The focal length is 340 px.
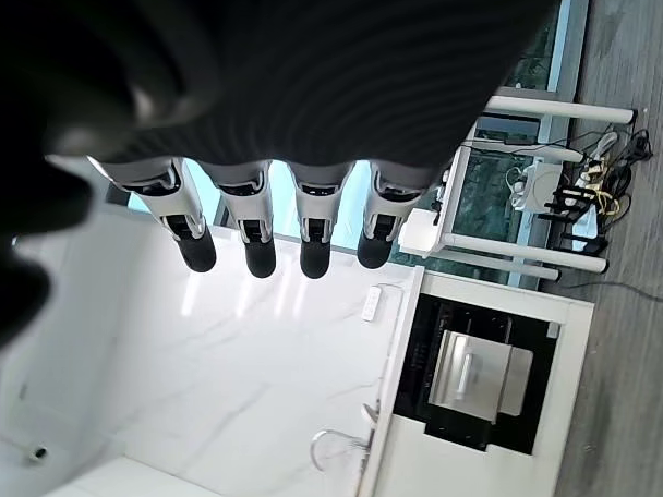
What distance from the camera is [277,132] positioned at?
0.069 metres

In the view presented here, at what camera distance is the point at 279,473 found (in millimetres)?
1929

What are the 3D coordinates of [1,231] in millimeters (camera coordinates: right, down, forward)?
(-58, -3, 58)

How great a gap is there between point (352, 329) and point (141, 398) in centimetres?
138.8

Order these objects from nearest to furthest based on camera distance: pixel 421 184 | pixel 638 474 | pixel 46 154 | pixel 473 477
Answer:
1. pixel 46 154
2. pixel 421 184
3. pixel 638 474
4. pixel 473 477

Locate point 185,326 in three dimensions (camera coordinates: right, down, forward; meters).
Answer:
(-0.919, 0.493, 2.098)

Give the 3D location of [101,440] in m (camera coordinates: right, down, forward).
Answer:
(-1.437, 1.206, 2.015)

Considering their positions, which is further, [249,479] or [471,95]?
[249,479]

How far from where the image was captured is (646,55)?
5.027 ft

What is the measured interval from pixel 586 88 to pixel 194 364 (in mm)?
2766

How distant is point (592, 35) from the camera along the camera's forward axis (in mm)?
2126

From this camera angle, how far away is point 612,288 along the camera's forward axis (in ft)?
4.486

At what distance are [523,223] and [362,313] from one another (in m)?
1.176

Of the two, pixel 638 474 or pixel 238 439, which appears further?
pixel 238 439

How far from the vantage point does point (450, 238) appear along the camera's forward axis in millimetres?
1546

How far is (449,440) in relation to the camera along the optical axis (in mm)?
1406

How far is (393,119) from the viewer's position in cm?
6.9

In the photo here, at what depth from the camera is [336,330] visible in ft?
6.701

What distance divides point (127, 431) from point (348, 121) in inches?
102.35

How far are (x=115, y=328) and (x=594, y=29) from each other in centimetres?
338.6

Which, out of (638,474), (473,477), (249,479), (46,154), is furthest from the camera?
(249,479)

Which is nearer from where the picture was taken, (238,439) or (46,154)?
(46,154)

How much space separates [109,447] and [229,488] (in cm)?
80.7
